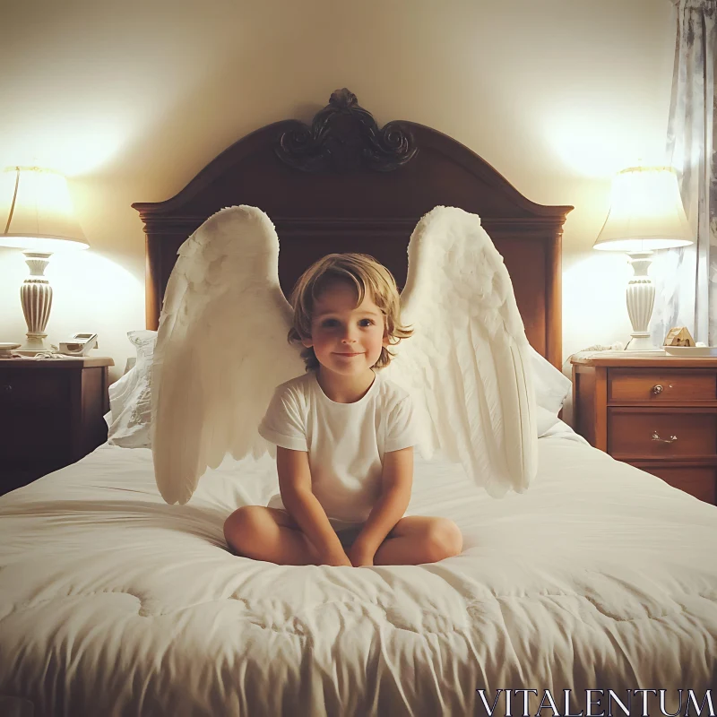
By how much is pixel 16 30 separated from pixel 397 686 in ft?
9.87

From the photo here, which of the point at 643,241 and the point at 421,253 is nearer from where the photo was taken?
the point at 421,253

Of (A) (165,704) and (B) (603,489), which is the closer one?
(A) (165,704)

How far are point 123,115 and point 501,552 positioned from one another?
2.48 meters

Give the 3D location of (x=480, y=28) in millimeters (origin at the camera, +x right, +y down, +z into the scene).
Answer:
(537, -1450, 2553)

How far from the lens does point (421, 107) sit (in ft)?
8.36

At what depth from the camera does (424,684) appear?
2.03 ft

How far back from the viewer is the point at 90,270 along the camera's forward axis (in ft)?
8.31

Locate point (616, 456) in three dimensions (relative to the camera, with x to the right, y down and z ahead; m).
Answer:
(0.91, 0.35, 2.06)

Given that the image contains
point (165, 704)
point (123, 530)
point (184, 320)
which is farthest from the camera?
point (184, 320)

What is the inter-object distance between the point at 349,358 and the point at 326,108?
1734 mm

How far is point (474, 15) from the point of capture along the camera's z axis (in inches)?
100

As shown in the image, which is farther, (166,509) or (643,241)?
(643,241)

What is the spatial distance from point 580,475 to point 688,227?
143 cm

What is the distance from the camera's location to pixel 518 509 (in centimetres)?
116

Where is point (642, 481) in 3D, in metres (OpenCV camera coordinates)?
(0.66, 0.29, 1.35)

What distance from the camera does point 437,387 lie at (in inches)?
50.0

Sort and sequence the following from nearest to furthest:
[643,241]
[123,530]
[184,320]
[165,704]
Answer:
[165,704] → [123,530] → [184,320] → [643,241]

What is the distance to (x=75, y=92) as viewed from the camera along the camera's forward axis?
8.30ft

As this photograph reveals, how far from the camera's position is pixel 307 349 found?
1130 mm

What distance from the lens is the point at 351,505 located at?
1.05 metres

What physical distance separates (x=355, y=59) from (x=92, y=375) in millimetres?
1719

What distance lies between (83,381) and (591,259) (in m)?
2.15
